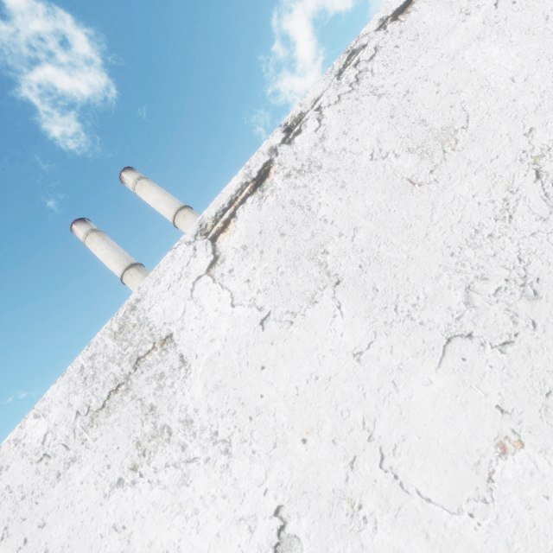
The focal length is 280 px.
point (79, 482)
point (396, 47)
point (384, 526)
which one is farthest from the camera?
point (396, 47)

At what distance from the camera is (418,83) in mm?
2133

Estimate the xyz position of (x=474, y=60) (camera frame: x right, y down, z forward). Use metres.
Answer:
(1.51, -1.65, 2.11)

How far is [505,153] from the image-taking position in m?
1.86

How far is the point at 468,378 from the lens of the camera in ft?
5.03

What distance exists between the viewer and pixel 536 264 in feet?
5.38

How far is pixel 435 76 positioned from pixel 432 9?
74cm

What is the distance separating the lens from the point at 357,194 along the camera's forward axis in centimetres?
195

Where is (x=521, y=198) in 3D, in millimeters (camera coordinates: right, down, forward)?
(1562, -499, 1763)

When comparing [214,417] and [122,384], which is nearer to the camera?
[214,417]

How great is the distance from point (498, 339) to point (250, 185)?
1880 millimetres

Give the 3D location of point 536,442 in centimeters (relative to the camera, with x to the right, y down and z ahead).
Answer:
(132, 85, 141)

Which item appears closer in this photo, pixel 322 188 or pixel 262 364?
pixel 262 364

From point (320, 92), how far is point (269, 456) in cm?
266

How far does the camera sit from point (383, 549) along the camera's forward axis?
54.5 inches

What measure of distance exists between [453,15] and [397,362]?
2821mm

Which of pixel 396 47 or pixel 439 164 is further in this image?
pixel 396 47

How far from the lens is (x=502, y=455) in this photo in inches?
55.7

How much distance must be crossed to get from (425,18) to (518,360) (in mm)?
2727

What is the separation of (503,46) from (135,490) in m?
4.00

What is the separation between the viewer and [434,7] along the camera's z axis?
7.62 feet

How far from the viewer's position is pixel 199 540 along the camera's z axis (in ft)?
4.99

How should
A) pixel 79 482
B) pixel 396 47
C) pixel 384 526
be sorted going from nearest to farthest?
pixel 384 526 → pixel 79 482 → pixel 396 47
